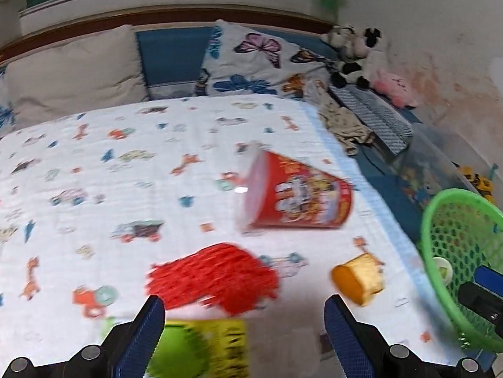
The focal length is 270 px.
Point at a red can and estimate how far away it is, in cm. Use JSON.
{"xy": [290, 193], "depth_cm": 24.5}
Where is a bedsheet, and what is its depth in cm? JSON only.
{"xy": [45, 270], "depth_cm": 22.5}
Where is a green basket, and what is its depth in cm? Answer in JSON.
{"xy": [462, 228], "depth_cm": 37.4}
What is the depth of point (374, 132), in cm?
97.5
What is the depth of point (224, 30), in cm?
91.1
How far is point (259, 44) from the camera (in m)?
0.948
